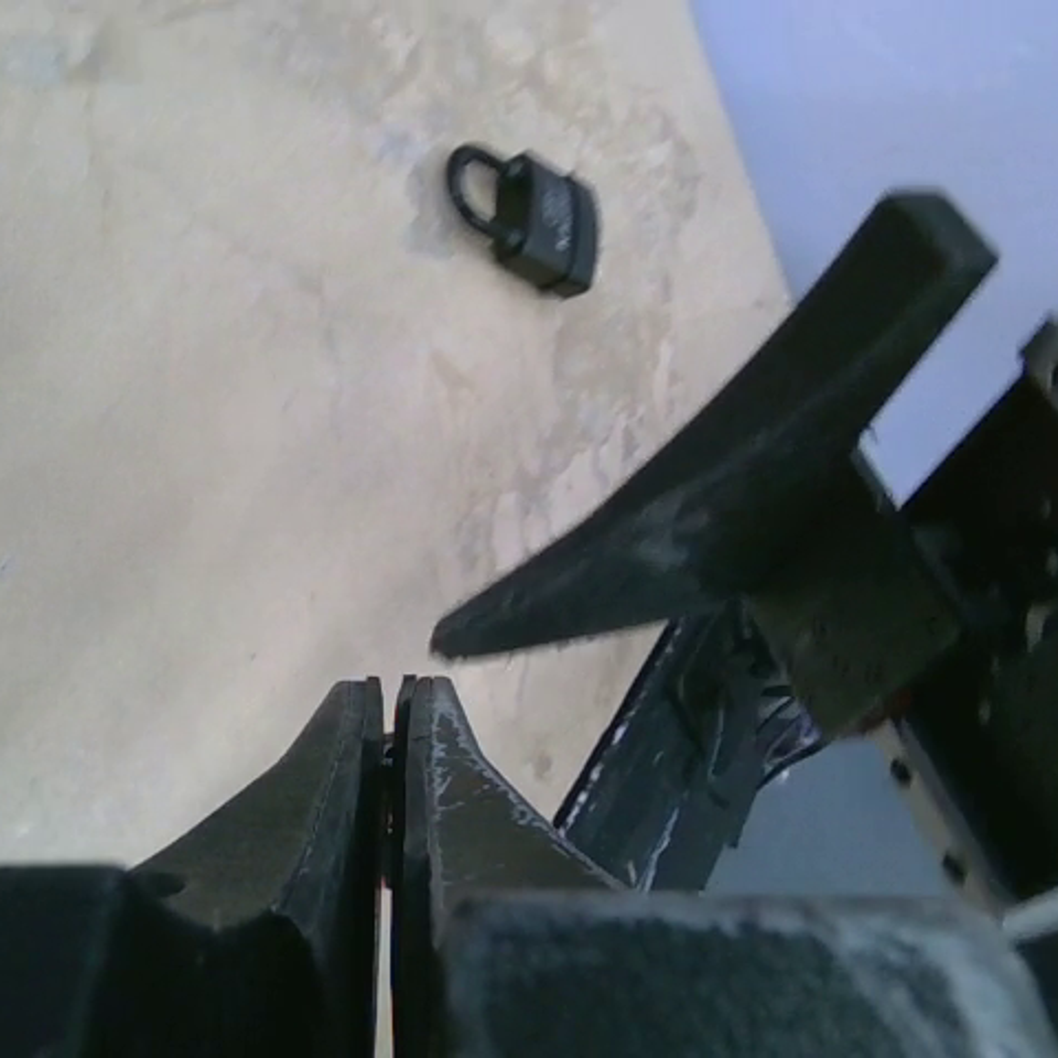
### Any idea how wide the small black padlock is?
The width of the small black padlock is 5.0cm.

